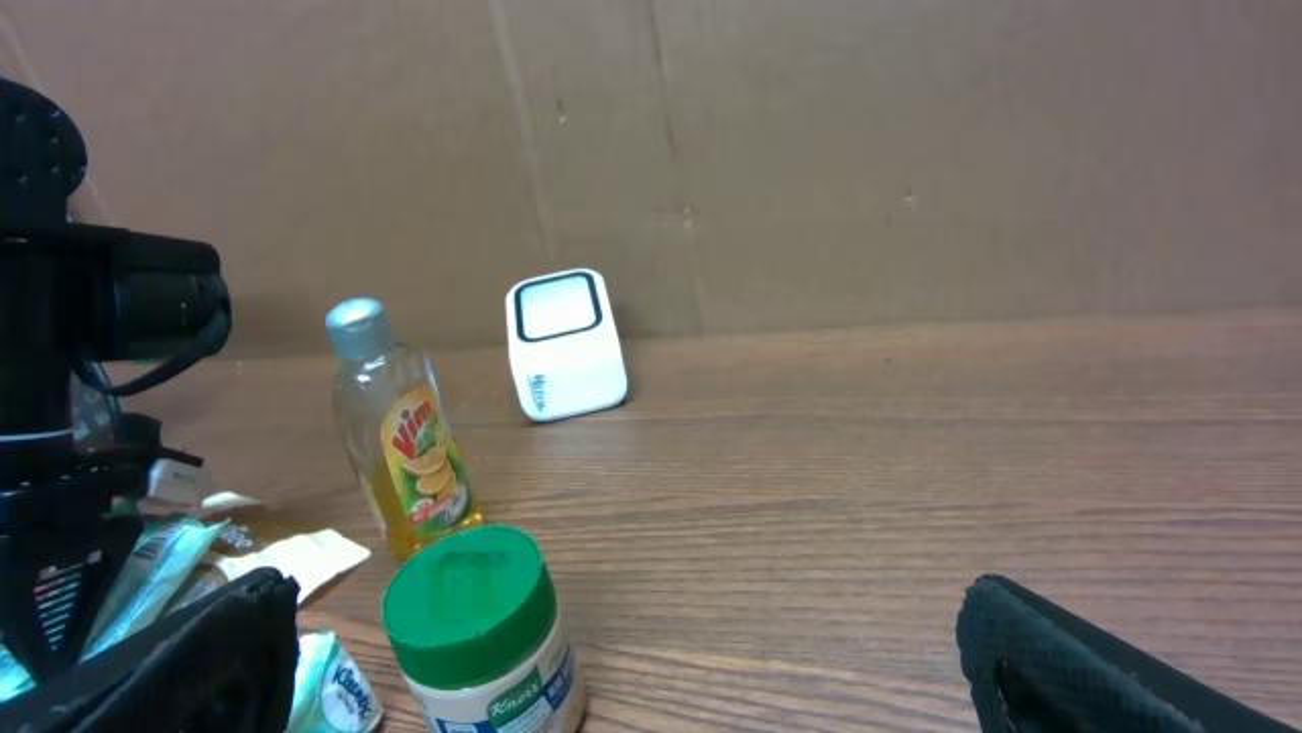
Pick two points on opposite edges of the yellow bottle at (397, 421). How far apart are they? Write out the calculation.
Physical size: about 5.6 cm
Endpoints: (345, 440), (441, 406)
Size in the image = sqrt((441 - 345)^2 + (440 - 406)^2) = 102 px
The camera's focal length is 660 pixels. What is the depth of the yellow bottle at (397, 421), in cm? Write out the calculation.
Depth = focal length * physical size / size in the image = 660 * 5.6 / 102 = 36.2 cm
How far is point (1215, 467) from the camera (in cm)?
36.1
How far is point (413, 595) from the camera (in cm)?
26.3
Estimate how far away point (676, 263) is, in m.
0.63
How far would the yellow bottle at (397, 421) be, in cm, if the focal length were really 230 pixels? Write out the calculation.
Depth = focal length * physical size / size in the image = 230 * 5.6 / 102 = 12.6 cm
